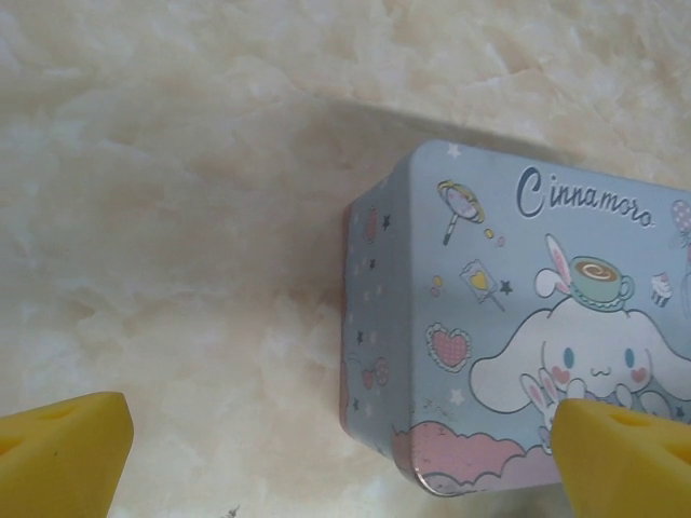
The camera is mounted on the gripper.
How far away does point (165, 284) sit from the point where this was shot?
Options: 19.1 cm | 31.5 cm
19.1 cm
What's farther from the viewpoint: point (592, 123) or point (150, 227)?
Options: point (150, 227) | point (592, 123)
point (592, 123)
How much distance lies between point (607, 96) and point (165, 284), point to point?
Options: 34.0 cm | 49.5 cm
34.0 cm
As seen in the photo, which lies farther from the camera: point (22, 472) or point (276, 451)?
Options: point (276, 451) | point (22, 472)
point (276, 451)
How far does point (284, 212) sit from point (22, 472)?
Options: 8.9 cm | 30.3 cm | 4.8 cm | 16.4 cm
16.4 cm
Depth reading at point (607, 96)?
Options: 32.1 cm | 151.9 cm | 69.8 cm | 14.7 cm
32.1 cm
